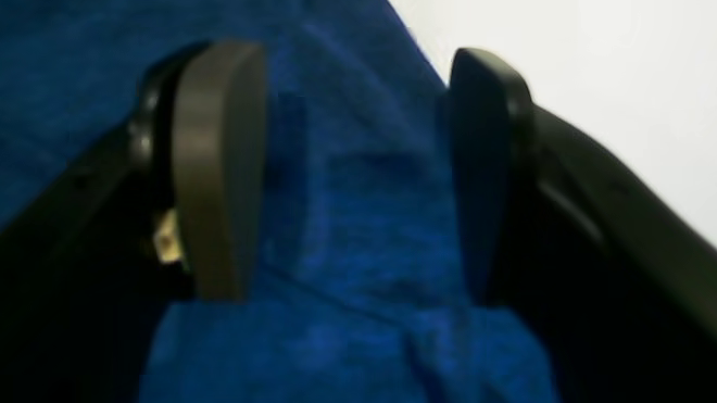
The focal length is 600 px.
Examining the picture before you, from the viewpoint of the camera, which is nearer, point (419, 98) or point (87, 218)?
point (87, 218)

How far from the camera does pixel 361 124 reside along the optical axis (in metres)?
0.149

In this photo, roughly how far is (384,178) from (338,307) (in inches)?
1.50

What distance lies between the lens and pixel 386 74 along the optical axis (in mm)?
144

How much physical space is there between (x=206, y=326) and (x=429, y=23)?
0.104m

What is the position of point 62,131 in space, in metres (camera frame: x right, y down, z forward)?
(-0.079, -0.019, 0.157)

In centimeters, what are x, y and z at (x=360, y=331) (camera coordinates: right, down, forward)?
(0.0, 3.5, 16.7)

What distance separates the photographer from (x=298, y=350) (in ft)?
0.551

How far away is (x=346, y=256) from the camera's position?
0.532ft

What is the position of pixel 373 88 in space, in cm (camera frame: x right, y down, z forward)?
(0.4, -2.8, 14.4)

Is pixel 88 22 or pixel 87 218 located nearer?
pixel 87 218

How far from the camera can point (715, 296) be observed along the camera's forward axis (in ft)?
0.201

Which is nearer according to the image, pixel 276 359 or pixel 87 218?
pixel 87 218

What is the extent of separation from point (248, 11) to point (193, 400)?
4.22 inches

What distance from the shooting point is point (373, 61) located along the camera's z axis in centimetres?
14.4

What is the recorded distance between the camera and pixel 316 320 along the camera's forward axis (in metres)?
0.167

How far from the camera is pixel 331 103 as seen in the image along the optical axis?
0.148m

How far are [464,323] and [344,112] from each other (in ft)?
0.216

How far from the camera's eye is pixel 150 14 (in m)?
0.154

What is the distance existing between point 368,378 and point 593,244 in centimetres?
10.8
